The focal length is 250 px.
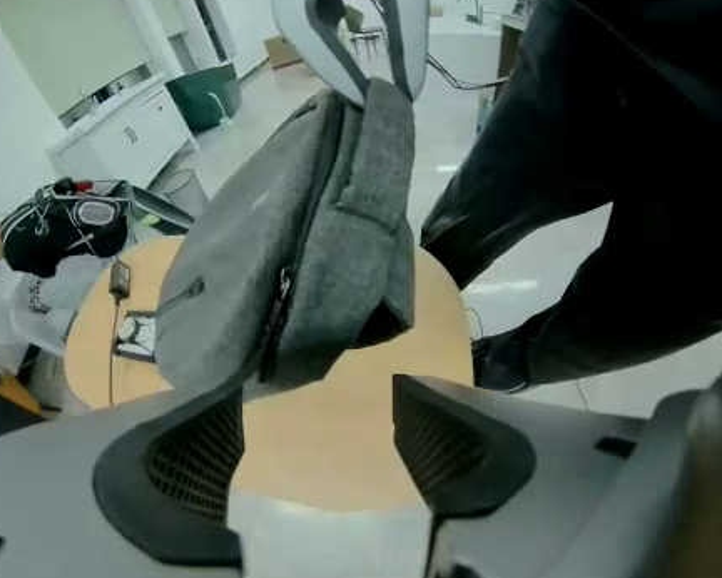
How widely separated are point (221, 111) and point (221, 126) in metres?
0.15

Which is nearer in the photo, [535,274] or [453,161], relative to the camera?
[535,274]

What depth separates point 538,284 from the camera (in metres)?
0.95

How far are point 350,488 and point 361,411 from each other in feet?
0.35

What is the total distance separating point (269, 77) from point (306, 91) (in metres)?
1.25

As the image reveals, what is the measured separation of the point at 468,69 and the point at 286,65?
3.22m

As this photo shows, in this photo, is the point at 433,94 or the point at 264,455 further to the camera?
the point at 433,94

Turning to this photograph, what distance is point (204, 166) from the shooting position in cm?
158.6

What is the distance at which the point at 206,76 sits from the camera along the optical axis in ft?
4.95

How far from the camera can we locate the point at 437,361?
38.3 cm

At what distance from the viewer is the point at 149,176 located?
1317mm

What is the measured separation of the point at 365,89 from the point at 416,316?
1.158 feet

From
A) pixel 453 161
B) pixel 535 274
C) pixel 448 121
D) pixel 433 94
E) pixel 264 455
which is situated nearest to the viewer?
pixel 264 455

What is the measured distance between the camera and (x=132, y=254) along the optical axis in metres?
0.56

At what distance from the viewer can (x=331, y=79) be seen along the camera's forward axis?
0.12 metres

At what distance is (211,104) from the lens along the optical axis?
5.708ft

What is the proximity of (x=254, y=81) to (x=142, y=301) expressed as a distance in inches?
157.40

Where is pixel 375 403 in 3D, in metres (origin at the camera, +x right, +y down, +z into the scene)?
(0.023, 0.167, 0.358)

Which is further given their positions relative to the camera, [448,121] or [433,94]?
[433,94]

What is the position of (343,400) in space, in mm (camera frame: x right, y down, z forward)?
(-23, 166, 362)

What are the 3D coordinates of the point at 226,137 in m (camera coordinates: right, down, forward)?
(-1.178, -1.357, 1.806)

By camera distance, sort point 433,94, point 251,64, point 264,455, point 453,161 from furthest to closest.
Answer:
point 251,64 → point 433,94 → point 453,161 → point 264,455

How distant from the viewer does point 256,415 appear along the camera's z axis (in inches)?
13.82
